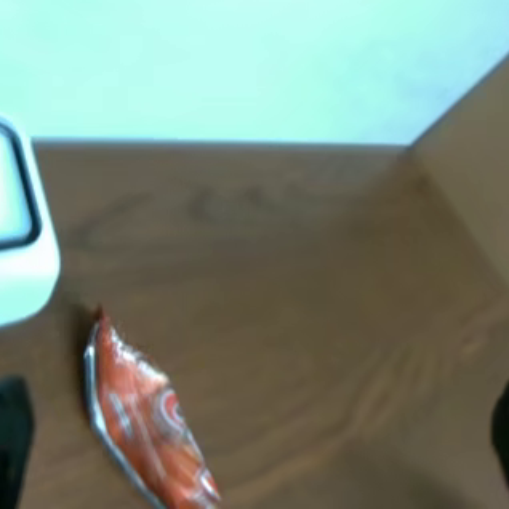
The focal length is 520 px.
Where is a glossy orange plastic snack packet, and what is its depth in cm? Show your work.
Position in the image: (136, 420)
Endpoints: (99, 437), (177, 398)
Apparent size = sqrt((177 - 99)**2 + (437 - 398)**2) = 87 px
Physical size ~ 5.4 cm
Depth = focal length * physical size / apparent size = 520 * 5.4 / 87 = 32.3 cm
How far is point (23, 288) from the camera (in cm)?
32.3
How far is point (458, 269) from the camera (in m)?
0.792
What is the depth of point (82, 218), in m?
0.437
